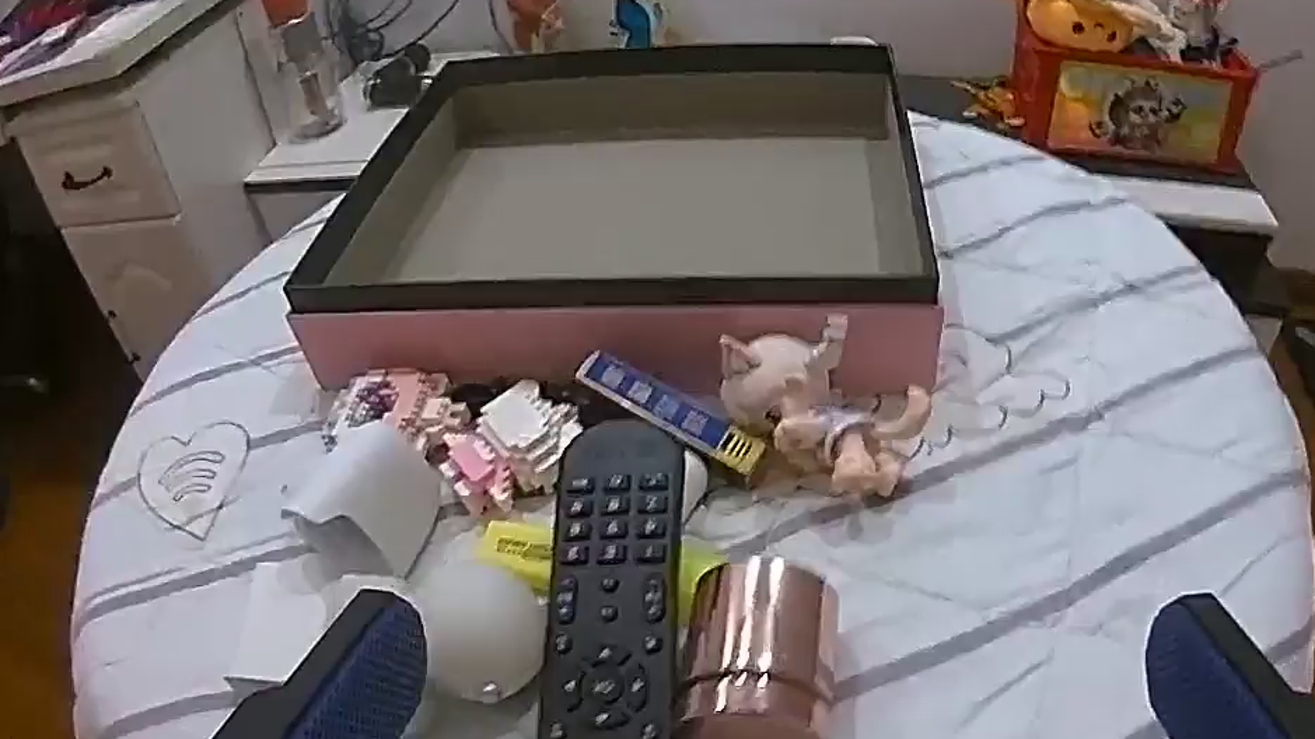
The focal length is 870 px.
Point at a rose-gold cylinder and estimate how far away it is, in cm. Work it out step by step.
Location: (763, 659)
Edge pixels: (687, 662), (830, 668)
Apparent size = sqrt((830 - 687)**2 + (668 - 662)**2) = 143 px
True size ~ 4.1 cm
Depth = focal length * true size / apparent size = 870 * 4.1 / 143 = 24.9 cm
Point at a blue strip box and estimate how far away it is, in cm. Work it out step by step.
Location: (658, 405)
Edge pixels: (586, 359), (761, 464)
Apparent size = sqrt((761 - 586)**2 + (464 - 359)**2) = 204 px
True size ~ 8.0 cm
Depth = focal length * true size / apparent size = 870 * 8.0 / 204 = 34.1 cm
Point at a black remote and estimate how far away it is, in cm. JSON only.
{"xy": [612, 631], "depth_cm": 25.4}
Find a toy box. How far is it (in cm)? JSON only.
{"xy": [1135, 100], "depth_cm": 105.0}
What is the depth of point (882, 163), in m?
0.488
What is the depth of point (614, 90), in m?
0.507
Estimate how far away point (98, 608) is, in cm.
26.7
